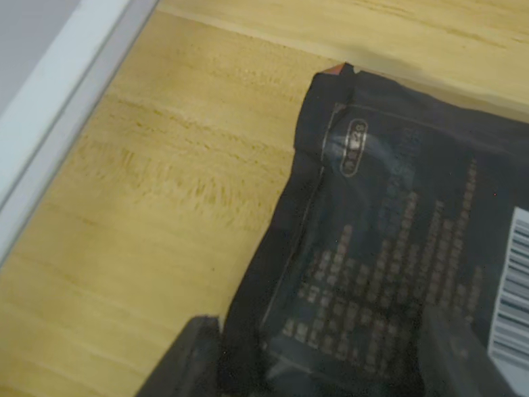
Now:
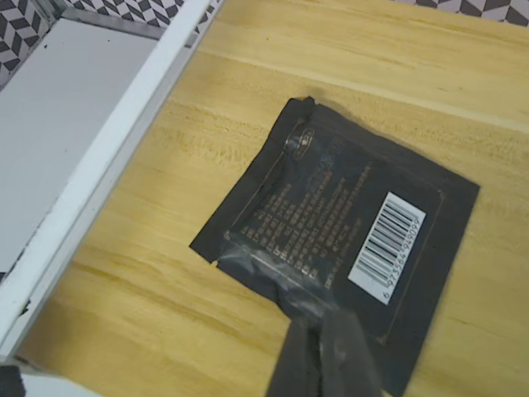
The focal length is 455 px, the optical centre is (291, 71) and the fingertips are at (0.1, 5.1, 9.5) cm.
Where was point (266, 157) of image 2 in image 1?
[297, 185]
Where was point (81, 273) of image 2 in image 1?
out of view
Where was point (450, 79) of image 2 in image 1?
out of view
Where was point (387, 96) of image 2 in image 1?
[469, 92]
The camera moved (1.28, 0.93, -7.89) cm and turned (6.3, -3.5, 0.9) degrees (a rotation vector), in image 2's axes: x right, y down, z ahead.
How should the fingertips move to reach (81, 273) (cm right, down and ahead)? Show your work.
Match in image 1: out of view, so can't triangulate
Depth by eye: about 17.0 cm
Right of the camera: about -8.0 cm
Down from the camera: about 7.1 cm
From the fingertips = (right, down, depth) - fingertips = (-8.0, 7.1, 17.0) - (0.1, 5.1, 9.5) = (-8.1, 2.0, 7.5) cm
Between the fingers? no
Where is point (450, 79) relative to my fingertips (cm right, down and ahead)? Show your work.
Match in image 1: out of view, so can't triangulate
Depth by eye: about 20.8 cm
Right of the camera = (x - centre x) * depth / focal length = (450 - 291) * 20.8 / 455 = 7.3 cm
Down from the camera = (y - centre y) * depth / focal length = (79 - 71) * 20.8 / 455 = 0.4 cm
From the fingertips = (right, down, depth) - fingertips = (7.3, 0.4, 20.8) - (0.1, 5.1, 9.5) = (7.2, -4.7, 11.3) cm
Between the fingers? no
